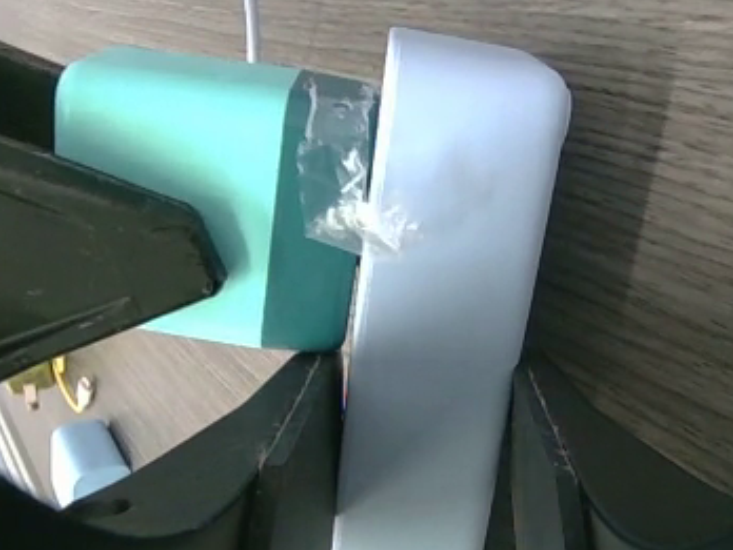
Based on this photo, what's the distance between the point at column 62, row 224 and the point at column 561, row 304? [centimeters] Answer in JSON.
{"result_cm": 8.5}
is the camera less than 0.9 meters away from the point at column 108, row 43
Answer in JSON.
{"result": true}
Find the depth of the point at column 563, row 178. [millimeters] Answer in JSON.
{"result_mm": 145}
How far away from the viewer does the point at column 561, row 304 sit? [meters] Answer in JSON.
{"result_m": 0.149}
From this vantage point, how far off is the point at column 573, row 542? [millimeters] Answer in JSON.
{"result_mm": 80}
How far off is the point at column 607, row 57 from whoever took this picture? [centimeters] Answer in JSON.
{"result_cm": 13.4}
